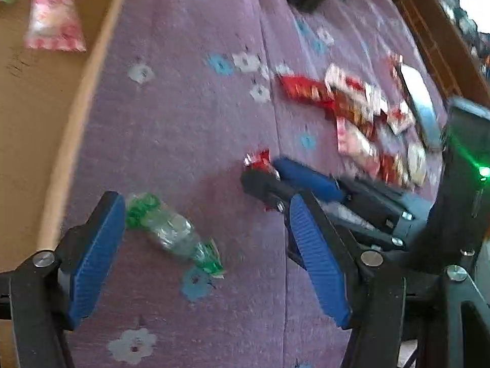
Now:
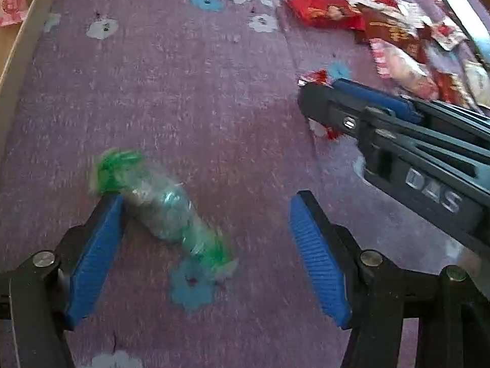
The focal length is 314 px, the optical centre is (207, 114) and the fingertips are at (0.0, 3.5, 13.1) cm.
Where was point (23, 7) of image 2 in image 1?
[78, 37]
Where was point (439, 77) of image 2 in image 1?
[383, 157]
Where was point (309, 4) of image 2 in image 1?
[296, 82]
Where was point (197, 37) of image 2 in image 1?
[211, 97]
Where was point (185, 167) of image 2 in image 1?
[195, 200]
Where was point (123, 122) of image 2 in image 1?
[153, 158]
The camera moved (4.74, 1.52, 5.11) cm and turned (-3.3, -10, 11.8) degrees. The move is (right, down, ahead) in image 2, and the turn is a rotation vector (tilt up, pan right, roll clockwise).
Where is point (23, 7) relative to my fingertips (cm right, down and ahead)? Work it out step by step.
Same point in image 1: (78, 37)
Lens distortion: too large to triangulate
Estimated depth ≈ 15.8 cm
Right of the camera ≈ -11.2 cm
Down from the camera ≈ -6.4 cm
From the fingertips = (right, down, depth) - fingertips = (-11.2, -6.4, 15.8) - (0.0, 3.5, 13.1) = (-11.2, -9.9, 2.7) cm
Between the fingers? no
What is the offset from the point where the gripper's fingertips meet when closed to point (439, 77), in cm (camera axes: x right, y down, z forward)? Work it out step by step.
Same point in image 1: (383, 157)
Lens distortion: too large to triangulate
Estimated depth ≈ 20.9 cm
Right of the camera ≈ 19.4 cm
Down from the camera ≈ -3.1 cm
From the fingertips = (right, down, depth) - fingertips = (19.4, -3.1, 20.9) - (0.0, 3.5, 13.1) = (19.4, -6.6, 7.8) cm
Between the fingers? no
